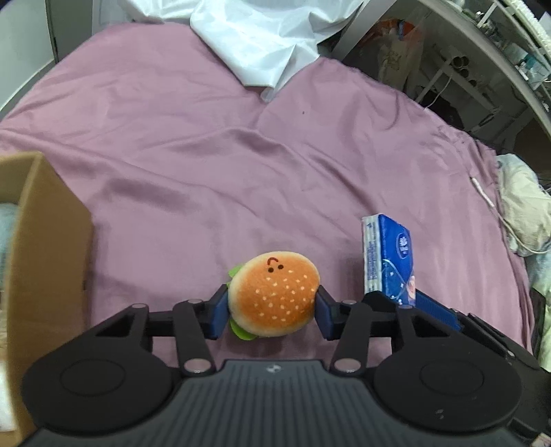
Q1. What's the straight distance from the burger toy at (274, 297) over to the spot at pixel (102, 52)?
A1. 0.436 m

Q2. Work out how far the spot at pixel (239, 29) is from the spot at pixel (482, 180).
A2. 0.515 m

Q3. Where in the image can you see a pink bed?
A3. (241, 172)

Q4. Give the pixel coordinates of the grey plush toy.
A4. I can't tell, because I don't see any grey plush toy.

